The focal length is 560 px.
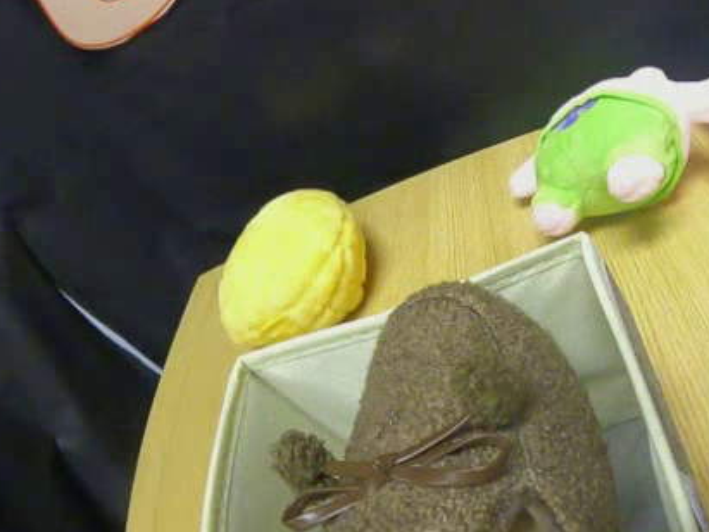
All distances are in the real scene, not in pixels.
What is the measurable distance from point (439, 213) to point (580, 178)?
239mm

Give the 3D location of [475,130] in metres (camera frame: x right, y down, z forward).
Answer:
(0.145, -0.202, 0.707)

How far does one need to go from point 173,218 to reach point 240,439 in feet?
2.19

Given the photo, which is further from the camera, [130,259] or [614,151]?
[130,259]

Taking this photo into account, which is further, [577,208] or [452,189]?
[452,189]

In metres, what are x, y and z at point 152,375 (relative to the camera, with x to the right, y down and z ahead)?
(-0.431, 0.229, 1.095)

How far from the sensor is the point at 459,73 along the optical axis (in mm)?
657

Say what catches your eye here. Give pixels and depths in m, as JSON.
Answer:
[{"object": "brown fuzzy shoe", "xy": [458, 424], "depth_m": 0.143}, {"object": "yellow bun-shaped toy", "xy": [295, 266], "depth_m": 0.513}, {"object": "open pale fabric storage box", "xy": [235, 524], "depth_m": 0.247}]

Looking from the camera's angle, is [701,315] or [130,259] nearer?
[701,315]

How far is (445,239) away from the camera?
0.57 metres

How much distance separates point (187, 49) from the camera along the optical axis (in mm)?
677

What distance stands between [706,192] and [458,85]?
0.36 metres

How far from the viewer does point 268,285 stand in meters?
0.52

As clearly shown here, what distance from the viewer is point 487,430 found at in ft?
0.46

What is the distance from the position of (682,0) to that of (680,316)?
0.48 m

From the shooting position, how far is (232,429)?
281mm

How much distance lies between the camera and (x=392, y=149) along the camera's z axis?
746 millimetres

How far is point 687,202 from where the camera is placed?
0.42 meters
